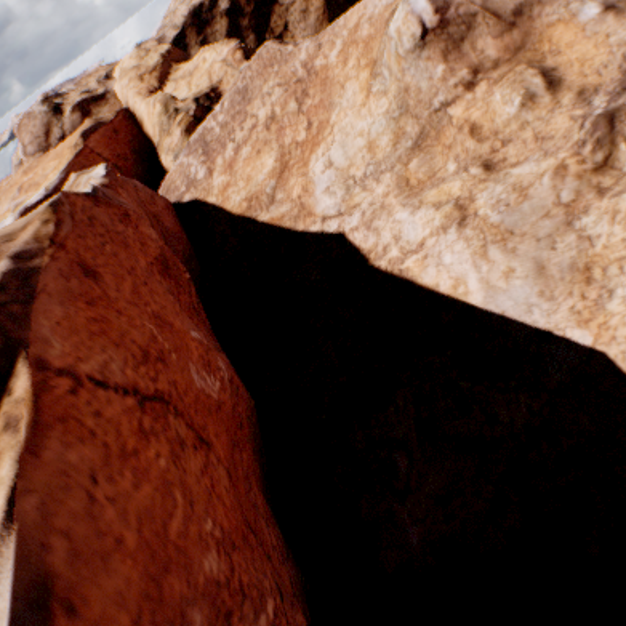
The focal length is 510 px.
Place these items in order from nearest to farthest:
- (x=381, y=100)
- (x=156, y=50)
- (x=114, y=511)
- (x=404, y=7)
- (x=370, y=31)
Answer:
(x=114, y=511)
(x=404, y=7)
(x=381, y=100)
(x=370, y=31)
(x=156, y=50)

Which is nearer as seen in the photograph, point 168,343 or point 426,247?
point 168,343

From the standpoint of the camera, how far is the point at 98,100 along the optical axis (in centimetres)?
4717

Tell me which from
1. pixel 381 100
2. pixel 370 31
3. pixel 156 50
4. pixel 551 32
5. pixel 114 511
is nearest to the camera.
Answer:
pixel 114 511

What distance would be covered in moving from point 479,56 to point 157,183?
26871mm

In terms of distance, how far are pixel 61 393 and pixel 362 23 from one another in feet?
66.8

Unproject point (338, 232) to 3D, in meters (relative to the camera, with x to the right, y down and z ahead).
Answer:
(0.90, -2.80, 18.19)

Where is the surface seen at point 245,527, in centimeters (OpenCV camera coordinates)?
(-99, 315, 741)

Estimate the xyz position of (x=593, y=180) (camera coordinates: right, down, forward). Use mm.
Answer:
(6826, -3224, 12559)

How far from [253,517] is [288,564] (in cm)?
233

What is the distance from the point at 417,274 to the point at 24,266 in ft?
33.0

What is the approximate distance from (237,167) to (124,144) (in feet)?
52.9

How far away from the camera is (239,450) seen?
943 centimetres

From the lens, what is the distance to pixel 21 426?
456cm

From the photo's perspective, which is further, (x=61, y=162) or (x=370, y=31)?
(x=61, y=162)

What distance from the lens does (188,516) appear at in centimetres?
570

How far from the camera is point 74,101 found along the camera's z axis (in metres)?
50.1

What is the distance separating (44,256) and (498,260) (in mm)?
10086

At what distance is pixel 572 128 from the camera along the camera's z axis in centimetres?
1336

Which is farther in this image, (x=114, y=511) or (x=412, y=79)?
(x=412, y=79)

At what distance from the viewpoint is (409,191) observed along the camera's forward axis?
17013 millimetres

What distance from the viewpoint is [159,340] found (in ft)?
25.5

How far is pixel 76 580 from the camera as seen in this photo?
376cm
